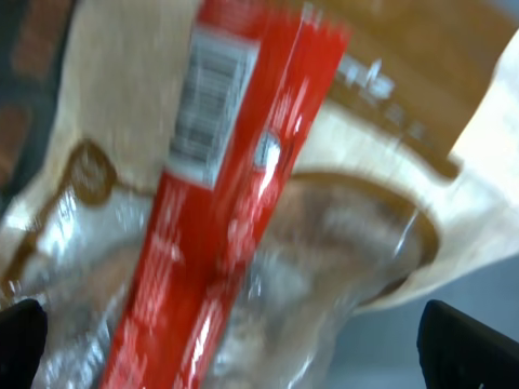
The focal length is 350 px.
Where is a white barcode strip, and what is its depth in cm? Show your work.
Pixel: (222, 55)
Opposite edges: (187, 178), (227, 37)
Apparent span = sqrt((227 - 187)**2 + (178 - 37)**2) = 147 px
Real span ~ 3.4 cm
Distance from the camera = focal length * real span / apparent span = 350 * 3.4 / 147 = 8.1 cm
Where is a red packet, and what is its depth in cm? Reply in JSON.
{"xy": [265, 49], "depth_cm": 7.7}
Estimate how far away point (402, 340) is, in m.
0.12
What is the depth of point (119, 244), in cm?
11.0
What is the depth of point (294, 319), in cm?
10.2
